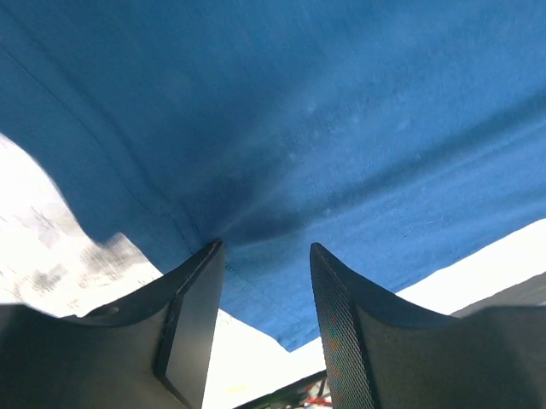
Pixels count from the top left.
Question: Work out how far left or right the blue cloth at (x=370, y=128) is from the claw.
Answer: 0.043 meters to the right

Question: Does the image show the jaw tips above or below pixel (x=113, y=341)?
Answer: above

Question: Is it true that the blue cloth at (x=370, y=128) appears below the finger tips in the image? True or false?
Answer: false

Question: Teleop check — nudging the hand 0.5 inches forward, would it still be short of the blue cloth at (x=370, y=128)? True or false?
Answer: true

